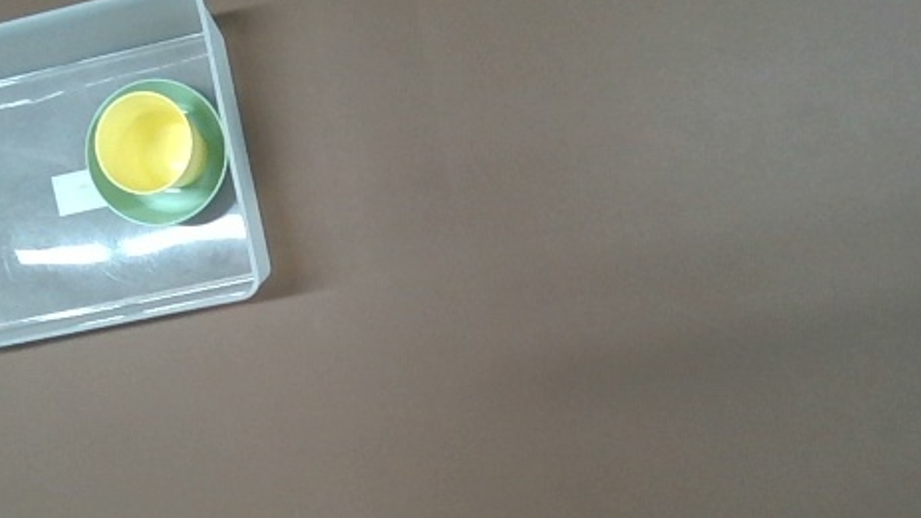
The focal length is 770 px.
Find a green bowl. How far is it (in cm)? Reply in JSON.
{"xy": [173, 207], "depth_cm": 63.2}
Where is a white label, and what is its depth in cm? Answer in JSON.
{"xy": [76, 197], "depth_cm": 68.5}
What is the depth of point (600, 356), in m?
0.66
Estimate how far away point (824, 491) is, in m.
0.65
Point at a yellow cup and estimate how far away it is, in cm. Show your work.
Pixel: (147, 143)
Endpoints: (114, 100), (175, 188)
Size in the image = sqrt((175 - 114)^2 + (188 - 100)^2) = 107 px
Physical size: about 8.0 cm
Depth = focal length * physical size / size in the image = 770 * 8.0 / 107 = 57.6 cm
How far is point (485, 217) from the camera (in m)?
0.66
